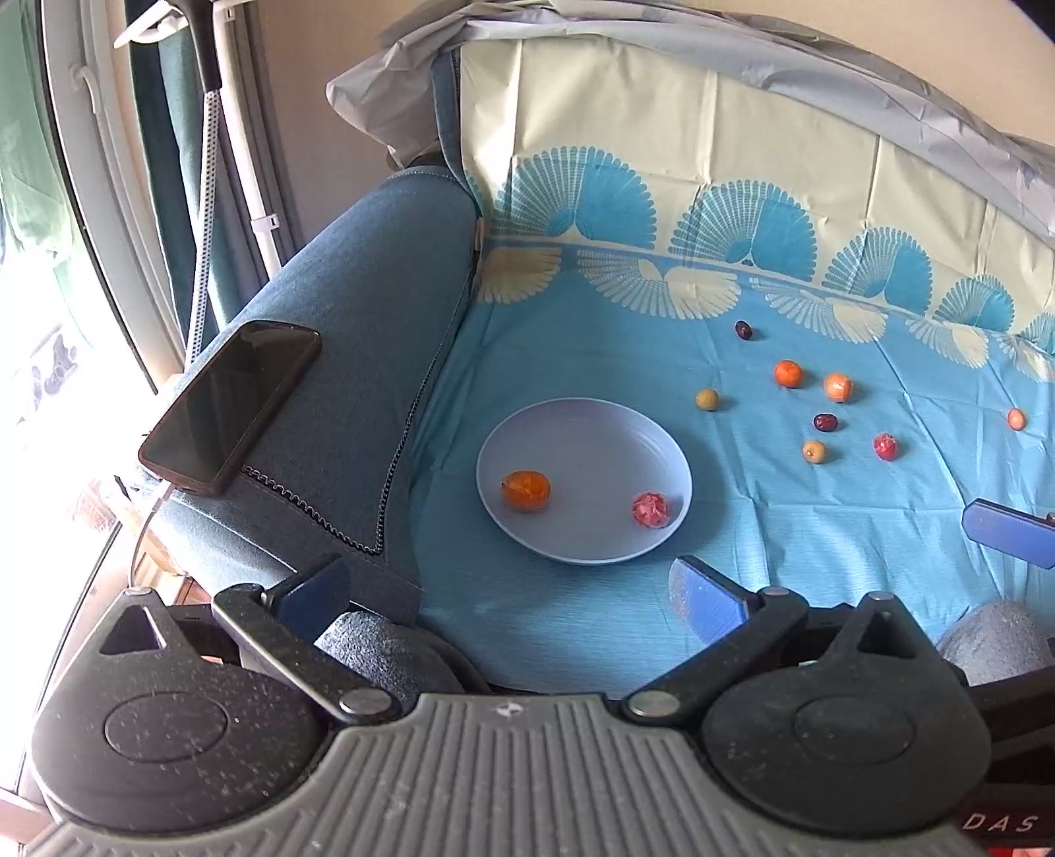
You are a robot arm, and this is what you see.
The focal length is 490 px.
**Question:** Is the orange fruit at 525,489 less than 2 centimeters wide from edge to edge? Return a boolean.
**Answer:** False

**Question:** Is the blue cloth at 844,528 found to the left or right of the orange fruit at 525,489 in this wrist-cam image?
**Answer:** Right.

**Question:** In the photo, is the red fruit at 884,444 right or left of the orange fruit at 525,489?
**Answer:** Right.

